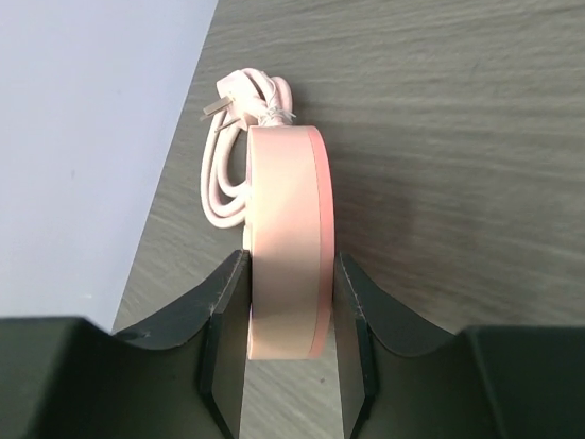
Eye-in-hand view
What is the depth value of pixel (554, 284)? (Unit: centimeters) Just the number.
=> 13.8
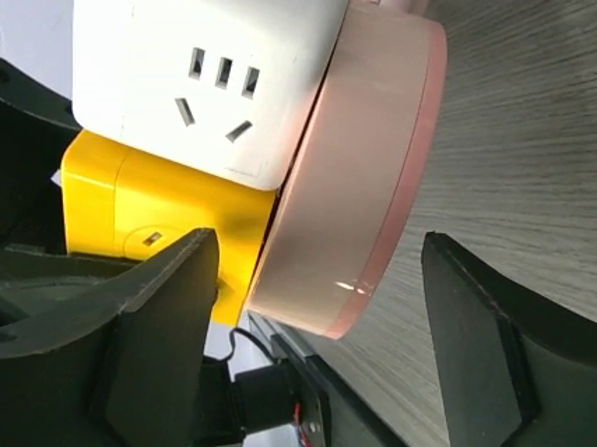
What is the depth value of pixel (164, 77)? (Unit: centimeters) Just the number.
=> 12.4
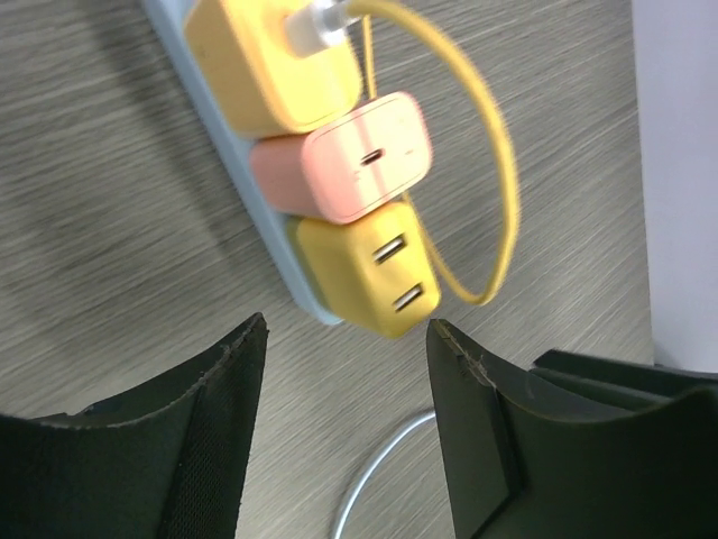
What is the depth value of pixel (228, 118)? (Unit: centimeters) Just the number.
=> 13.8
